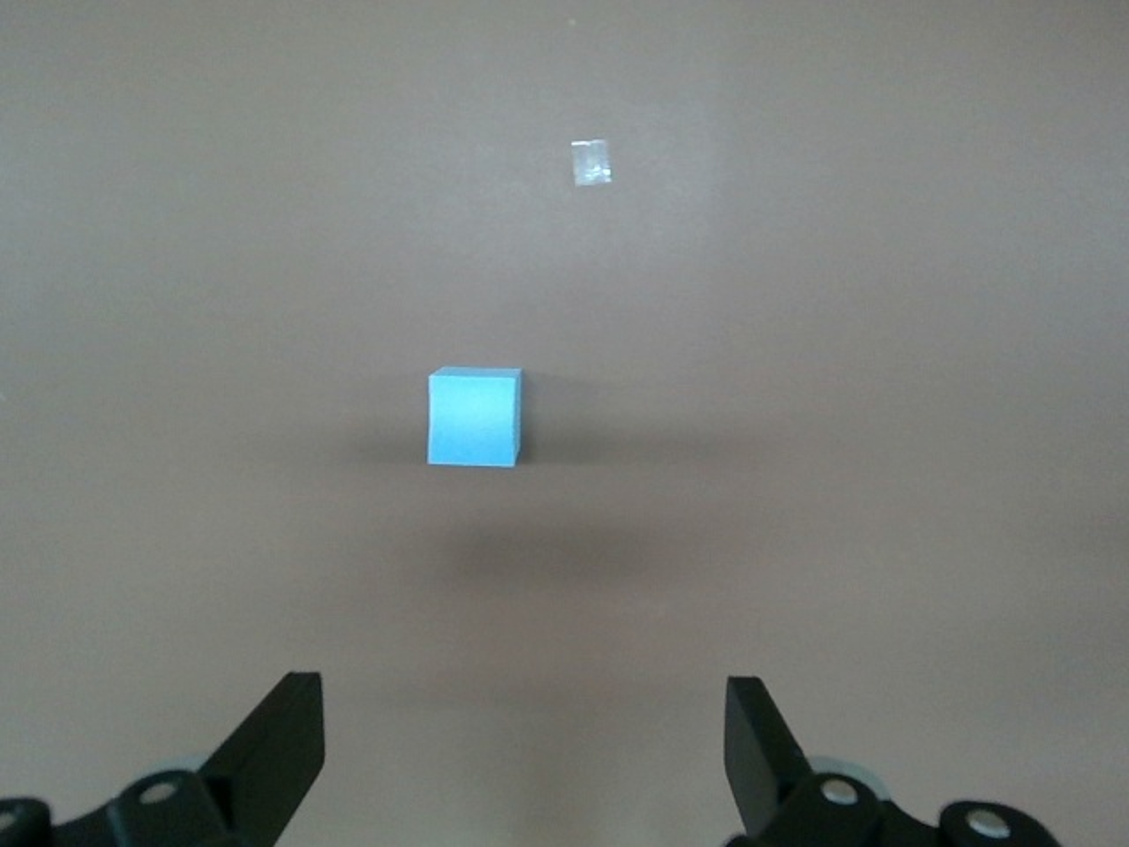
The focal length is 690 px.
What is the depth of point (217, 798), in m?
0.111
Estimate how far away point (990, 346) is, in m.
0.509
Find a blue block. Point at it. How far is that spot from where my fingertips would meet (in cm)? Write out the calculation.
Where the fingertips would meet: pixel (527, 689), depth ≈ 16.4 cm
Blue block: pixel (477, 401), depth ≈ 45.7 cm
Ahead = object depth - fingertip depth = 45.7 - 16.4 = 29.3 cm
Right of the fingertips ≈ -5.2 cm
Down from the fingertips ≈ -8.2 cm
Distance = sqrt(ahead^2 + right^2 + down^2) = sqrt(29.3^2 + (-5.2)^2 + (-8.2)^2) = 30.9 cm
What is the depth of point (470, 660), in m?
0.558
